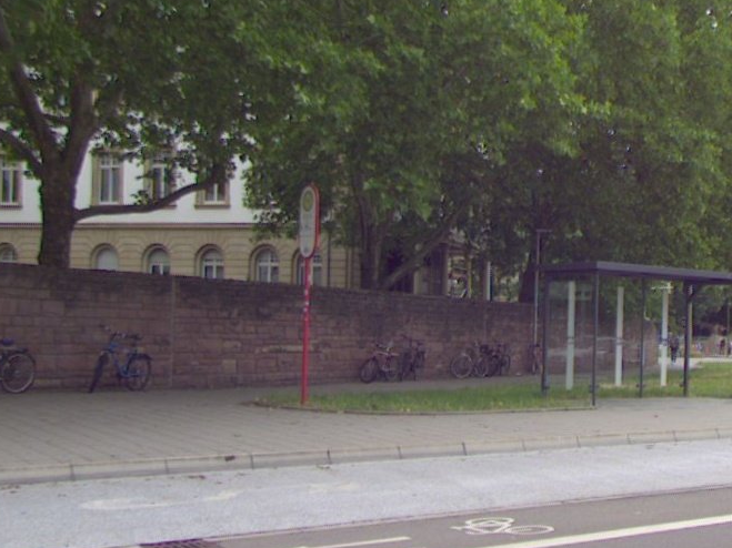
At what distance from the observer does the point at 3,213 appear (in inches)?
2294

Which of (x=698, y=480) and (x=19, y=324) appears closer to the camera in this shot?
(x=698, y=480)

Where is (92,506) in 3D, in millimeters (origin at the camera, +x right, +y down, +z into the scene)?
(-2433, 2019, 10056)

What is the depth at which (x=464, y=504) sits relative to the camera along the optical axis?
411 inches

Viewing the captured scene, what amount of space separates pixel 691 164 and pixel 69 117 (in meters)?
15.5

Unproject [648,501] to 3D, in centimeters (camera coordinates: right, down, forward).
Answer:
(280, 217, 1061)

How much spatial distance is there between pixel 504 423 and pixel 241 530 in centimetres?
772

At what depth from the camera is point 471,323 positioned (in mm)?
32597

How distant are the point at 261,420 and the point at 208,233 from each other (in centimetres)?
3899

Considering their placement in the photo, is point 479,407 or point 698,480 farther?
point 479,407

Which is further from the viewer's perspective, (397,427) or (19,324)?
(19,324)

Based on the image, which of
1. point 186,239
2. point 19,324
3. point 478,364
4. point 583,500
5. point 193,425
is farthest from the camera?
point 186,239

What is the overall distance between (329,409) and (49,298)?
19.8ft

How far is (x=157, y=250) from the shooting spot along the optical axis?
55469mm

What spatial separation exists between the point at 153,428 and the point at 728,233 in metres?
36.6

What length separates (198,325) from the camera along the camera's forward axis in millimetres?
23191

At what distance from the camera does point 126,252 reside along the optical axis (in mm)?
55519

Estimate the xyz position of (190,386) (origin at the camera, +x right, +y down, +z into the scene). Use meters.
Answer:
(-3.54, 2.23, 22.93)

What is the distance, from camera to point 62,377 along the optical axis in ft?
67.5

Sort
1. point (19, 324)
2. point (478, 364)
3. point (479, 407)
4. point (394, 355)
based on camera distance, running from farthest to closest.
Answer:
1. point (478, 364)
2. point (394, 355)
3. point (19, 324)
4. point (479, 407)

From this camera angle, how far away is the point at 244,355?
24.3 m

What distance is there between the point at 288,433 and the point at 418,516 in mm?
4677

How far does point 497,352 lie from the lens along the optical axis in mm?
33821
